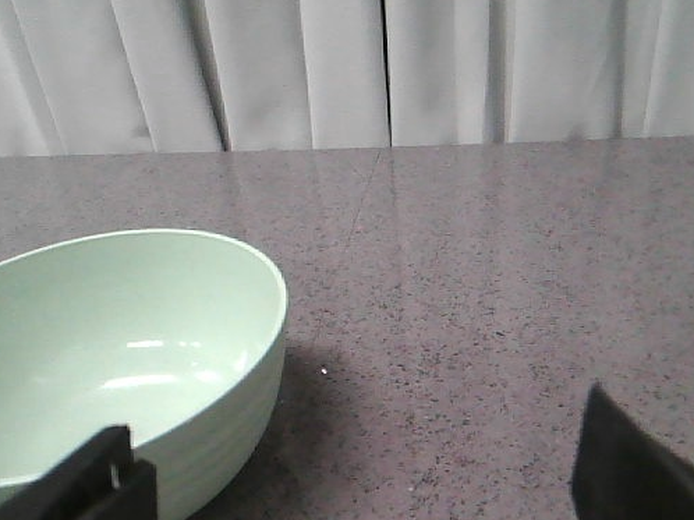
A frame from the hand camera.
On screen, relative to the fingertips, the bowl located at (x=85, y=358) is higher.
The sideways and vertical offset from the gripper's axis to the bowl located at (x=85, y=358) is 15.9 cm to the left and 11.6 cm down.
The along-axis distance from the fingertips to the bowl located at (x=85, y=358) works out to 26.9 cm.
